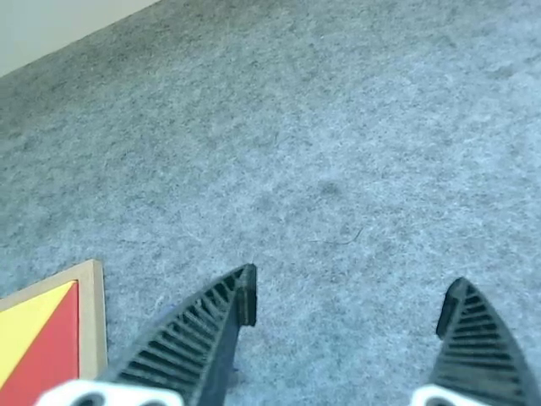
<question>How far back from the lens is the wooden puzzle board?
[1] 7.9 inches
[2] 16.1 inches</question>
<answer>[1] 7.9 inches</answer>
